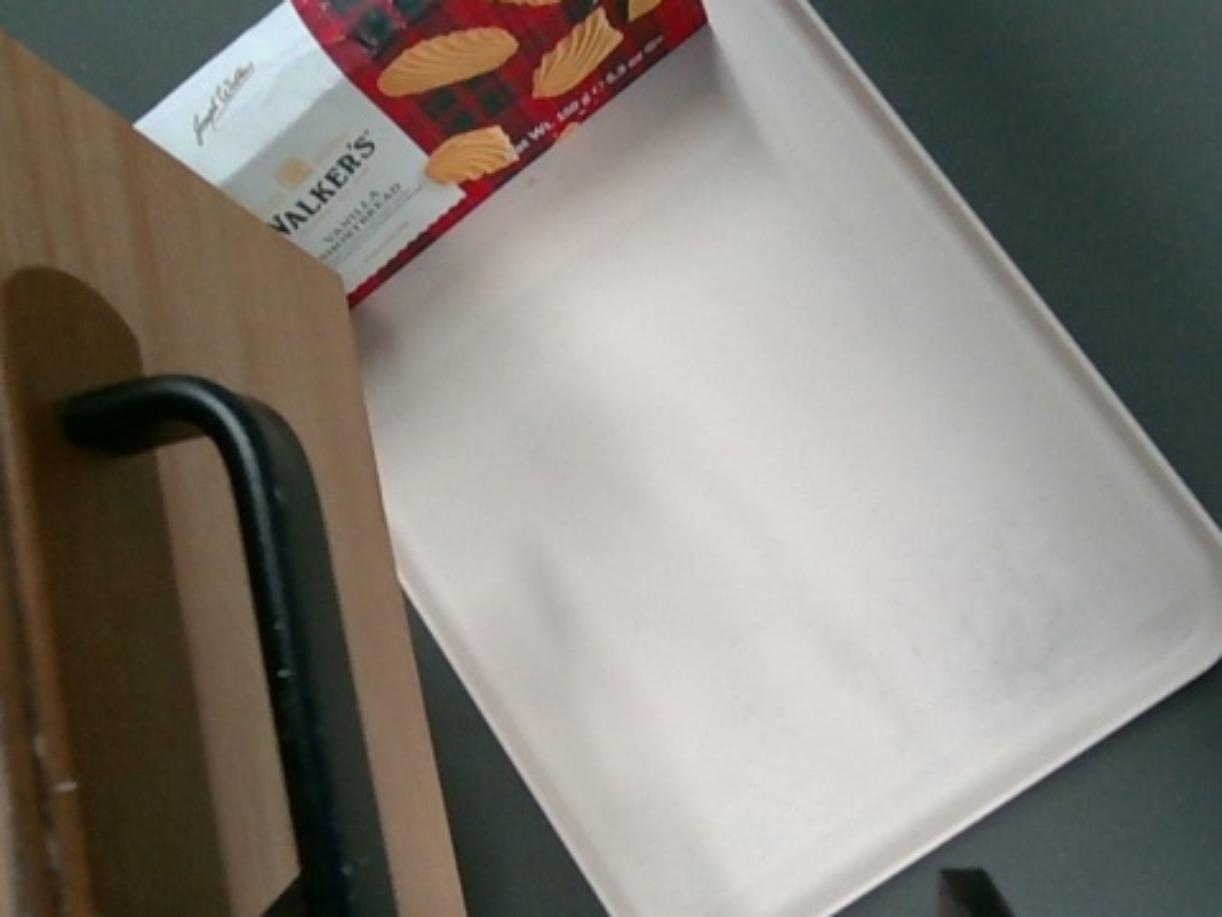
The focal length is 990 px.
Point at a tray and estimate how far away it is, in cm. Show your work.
Position in the image: (793, 548)
Edge pixels: (505, 189), (983, 814)
Span in pixels = sqrt((983 - 505)^2 + (814 - 189)^2) = 787 px
Real span: about 31.9 cm
Distance from the camera = focal length * real span / span in pixels = 990 * 31.9 / 787 = 40.1 cm
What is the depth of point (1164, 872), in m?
0.360
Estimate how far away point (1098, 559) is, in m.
0.368
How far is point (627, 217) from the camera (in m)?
0.405
